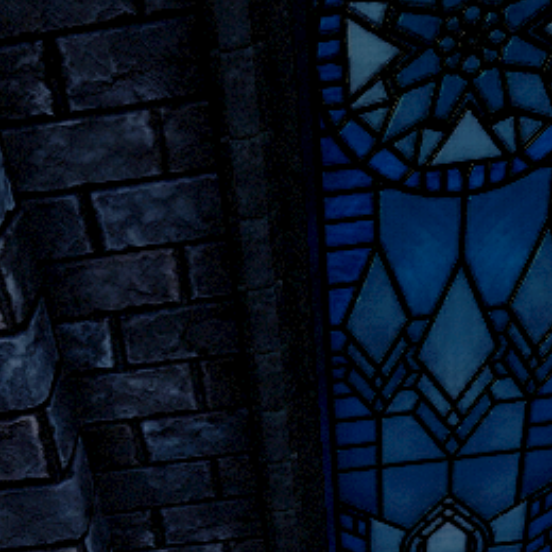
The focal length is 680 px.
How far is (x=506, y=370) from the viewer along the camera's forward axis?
8.06 feet

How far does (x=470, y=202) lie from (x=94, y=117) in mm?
1159

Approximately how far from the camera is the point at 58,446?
5.92ft

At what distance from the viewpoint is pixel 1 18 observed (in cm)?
159

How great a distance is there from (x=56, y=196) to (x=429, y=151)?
109 centimetres

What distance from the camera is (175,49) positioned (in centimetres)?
167

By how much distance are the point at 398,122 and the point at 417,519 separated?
1.56 metres

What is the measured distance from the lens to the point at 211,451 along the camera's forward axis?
2166 mm

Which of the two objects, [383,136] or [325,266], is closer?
[383,136]

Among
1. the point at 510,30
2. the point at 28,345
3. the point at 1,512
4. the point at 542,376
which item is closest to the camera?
the point at 28,345

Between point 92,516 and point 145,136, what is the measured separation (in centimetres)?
117

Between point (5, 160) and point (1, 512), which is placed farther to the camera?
point (1, 512)

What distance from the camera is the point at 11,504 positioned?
183 cm

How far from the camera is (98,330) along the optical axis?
194 cm

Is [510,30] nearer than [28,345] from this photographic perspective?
No

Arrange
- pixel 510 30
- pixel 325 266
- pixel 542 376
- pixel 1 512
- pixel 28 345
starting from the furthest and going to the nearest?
pixel 542 376
pixel 325 266
pixel 510 30
pixel 1 512
pixel 28 345

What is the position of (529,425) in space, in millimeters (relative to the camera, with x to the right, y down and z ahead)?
(909, 558, 2569)

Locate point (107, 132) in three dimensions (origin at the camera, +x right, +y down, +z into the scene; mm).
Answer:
(-437, -358, 1723)

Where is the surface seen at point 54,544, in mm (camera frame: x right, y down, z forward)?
(-668, 807, 1910)

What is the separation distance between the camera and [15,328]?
5.33ft

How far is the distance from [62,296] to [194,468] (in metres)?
0.74

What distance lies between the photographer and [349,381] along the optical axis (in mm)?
2400

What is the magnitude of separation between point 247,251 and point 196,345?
1.28 feet
